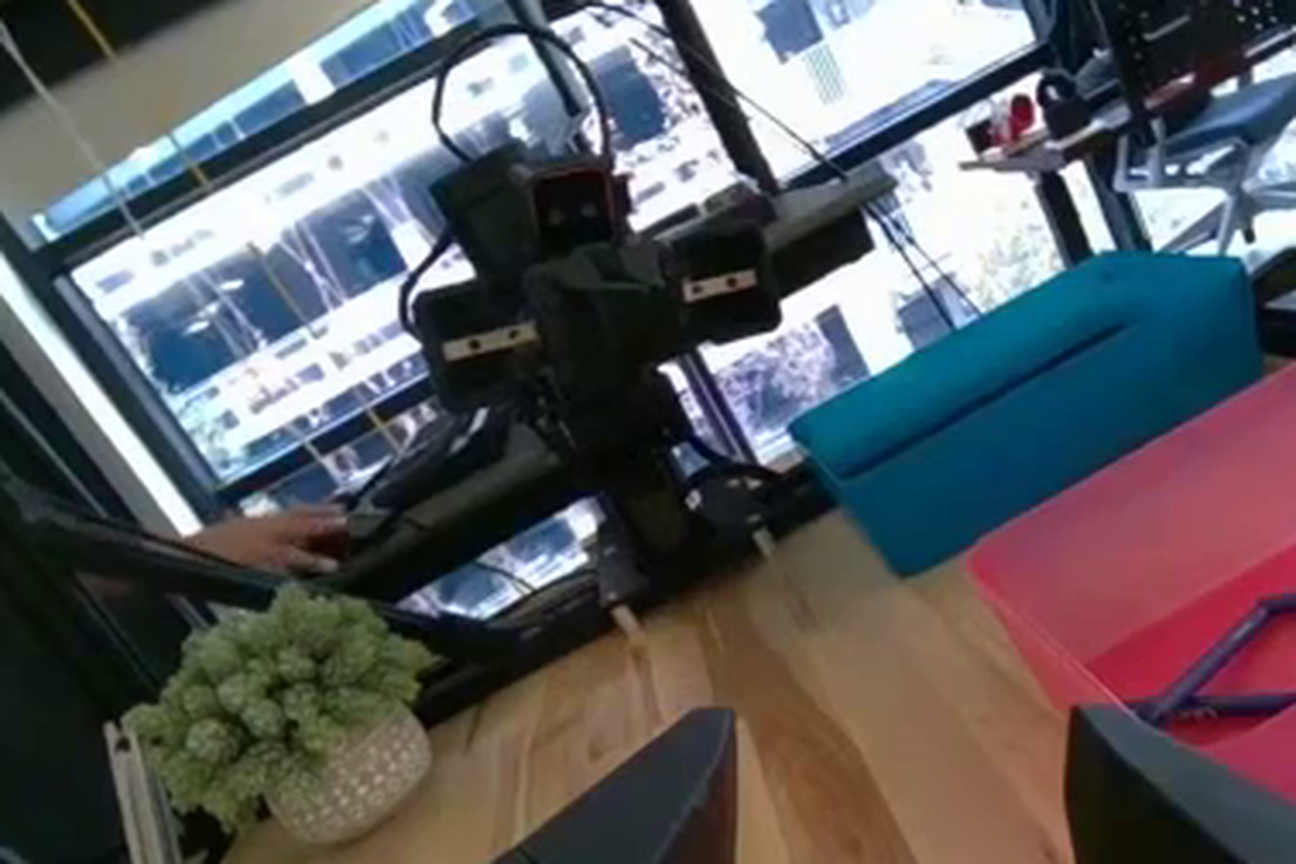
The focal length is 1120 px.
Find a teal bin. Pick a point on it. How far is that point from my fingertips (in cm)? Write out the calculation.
Where the fingertips would meet: pixel (918, 754), depth ≈ 10.9 cm
Teal bin: pixel (1119, 351), depth ≈ 59.8 cm
Forward = object depth − fingertip depth = 59.8 − 10.9 = 48.9 cm
Right of the fingertips ≈ 15.5 cm
Down from the fingertips ≈ -13.3 cm
Straight-line distance = √(forward² + right² + down²) = √(48.9² + 15.5² + (-13.3)²) = 53.0 cm
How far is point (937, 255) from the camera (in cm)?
356.4
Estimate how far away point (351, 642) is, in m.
0.628
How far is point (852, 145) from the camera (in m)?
3.504
